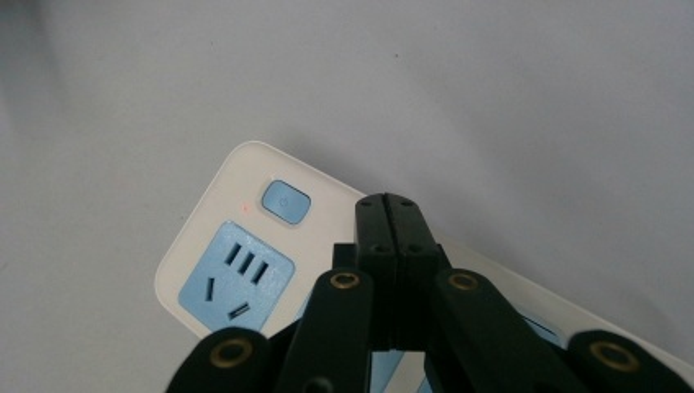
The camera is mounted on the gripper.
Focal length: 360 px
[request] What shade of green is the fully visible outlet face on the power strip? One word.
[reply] Blue
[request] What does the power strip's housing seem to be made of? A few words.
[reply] Looks like molded plastic
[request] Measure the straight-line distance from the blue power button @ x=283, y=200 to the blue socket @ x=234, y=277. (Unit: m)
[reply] approximately 0.031 m
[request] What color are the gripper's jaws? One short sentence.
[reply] The gripper's jaws are black.
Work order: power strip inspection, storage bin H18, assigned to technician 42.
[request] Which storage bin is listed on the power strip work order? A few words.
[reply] Storage bin H18
